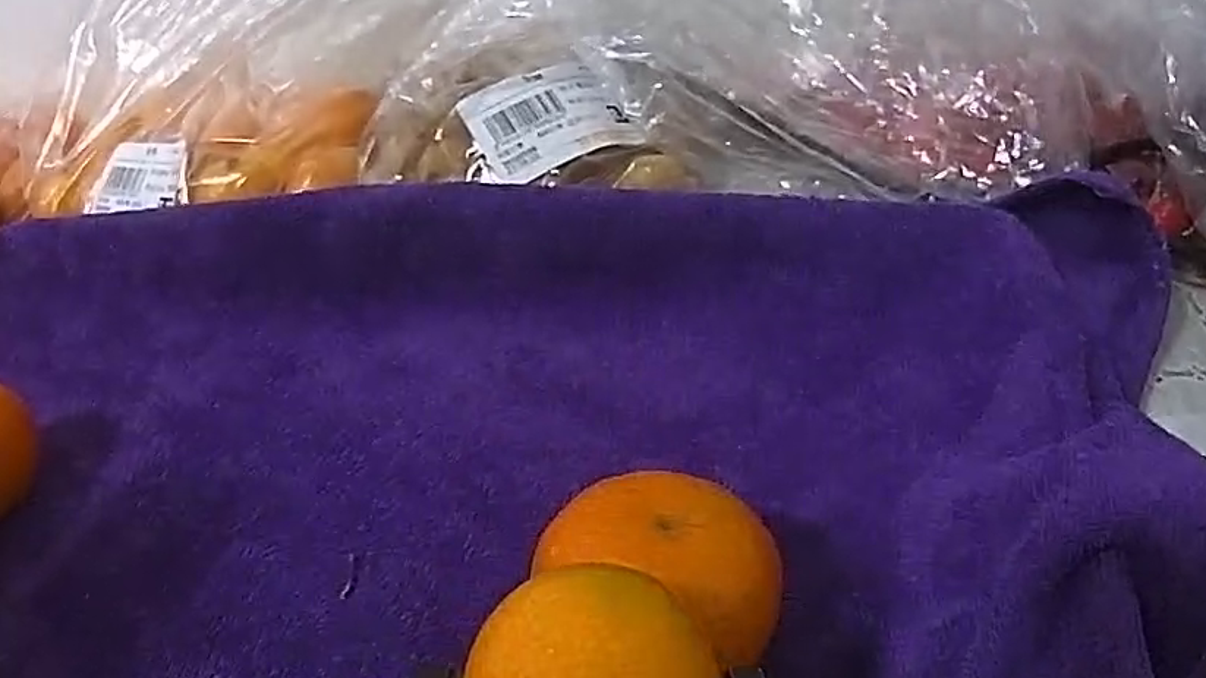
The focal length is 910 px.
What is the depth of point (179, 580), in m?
0.18
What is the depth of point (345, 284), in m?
0.24
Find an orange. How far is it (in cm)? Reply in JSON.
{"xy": [673, 527], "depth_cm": 14.3}
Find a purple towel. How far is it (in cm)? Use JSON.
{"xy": [323, 415], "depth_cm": 21.9}
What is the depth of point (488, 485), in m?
0.19
